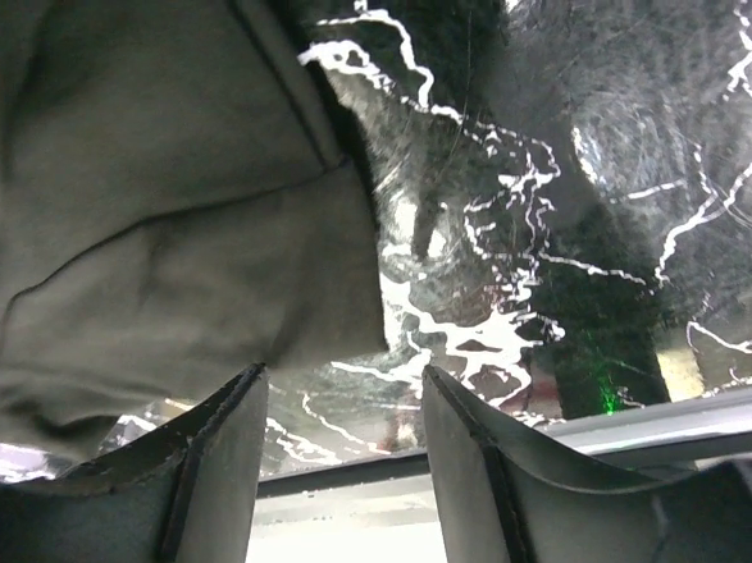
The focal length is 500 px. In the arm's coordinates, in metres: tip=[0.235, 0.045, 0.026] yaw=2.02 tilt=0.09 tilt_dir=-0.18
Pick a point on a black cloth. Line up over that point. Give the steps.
Black cloth: pixel (153, 214)
Where the gripper would land: (342, 350)
Error right in the image ≈ -0.046 m
Error up in the image ≈ 0.048 m
Image right, in the arm's axes = (cos(yaw), sin(yaw)) = (cos(2.02), sin(2.02)) = (-0.434, 0.901)
Image up, in the arm's axes = (-sin(yaw), cos(yaw)) = (-0.901, -0.434)
Move = error right * image right + error up * image up = -0.046 * (-0.434, 0.901) + 0.048 * (-0.901, -0.434) = (-0.023, -0.062) m
New position = tip + move = (0.235, 0.045) + (-0.023, -0.062) = (0.212, -0.017) m
Distance to move = sqrt((-0.023)^2 + (-0.062)^2) = 0.066 m
Lined up already (within 0.02 m)? 0.066 >= 0.02, so no
